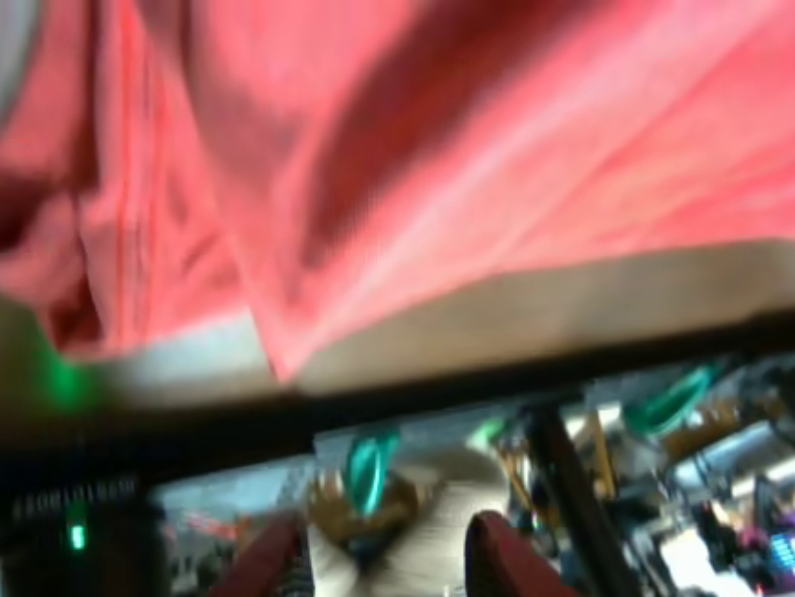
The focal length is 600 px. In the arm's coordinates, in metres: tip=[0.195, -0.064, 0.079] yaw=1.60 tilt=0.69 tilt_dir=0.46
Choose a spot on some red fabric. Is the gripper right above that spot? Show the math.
Red fabric: pixel (297, 158)
Spot straight below the gripper: (258, 143)
Error right in the image ≈ 0.005 m
Error up in the image ≈ 0.013 m (measured in the arm's xy plane; from this camera angle, the point appears below the landing spot)
Image right, in the arm's axes = (cos(yaw), sin(yaw)) = (cos(1.60), sin(1.60)) = (-0.029, 1.000)
Image up, in the arm's axes = (-sin(yaw), cos(yaw)) = (-1.000, -0.029)
Move = error right × image right + error up × image up = 0.005 × (-0.029, 1.000) + 0.013 × (-1.000, -0.029) = (-0.013, 0.005) m
New position = tip + move = (0.195, -0.064) + (-0.013, 0.005) = (0.182, -0.059) m
Distance to move = √((-0.013)² + 0.005²) = 0.014 m
Lined up (within 0.02 m)? 0.014 < 0.02, so yes
